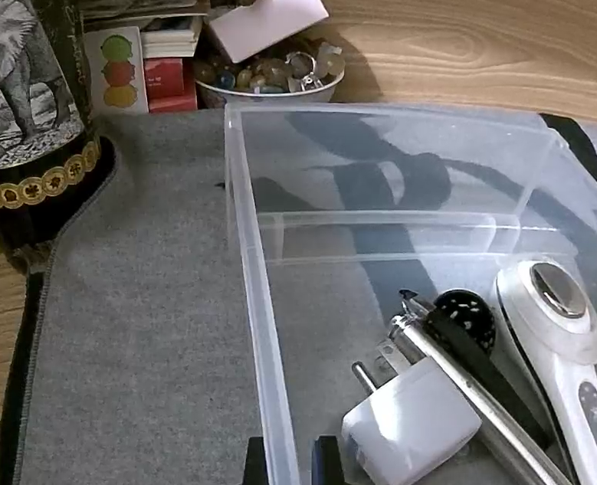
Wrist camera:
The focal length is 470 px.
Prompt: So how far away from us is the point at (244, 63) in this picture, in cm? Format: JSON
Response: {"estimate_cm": 30.1}

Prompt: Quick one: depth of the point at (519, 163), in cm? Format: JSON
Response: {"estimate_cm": 21.7}

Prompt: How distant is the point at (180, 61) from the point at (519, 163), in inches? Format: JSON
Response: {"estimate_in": 7.6}

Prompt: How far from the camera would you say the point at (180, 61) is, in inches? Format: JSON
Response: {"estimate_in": 10.1}

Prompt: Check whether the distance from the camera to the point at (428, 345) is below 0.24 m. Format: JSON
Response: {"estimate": true}

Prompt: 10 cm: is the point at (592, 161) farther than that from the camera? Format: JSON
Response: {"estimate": true}

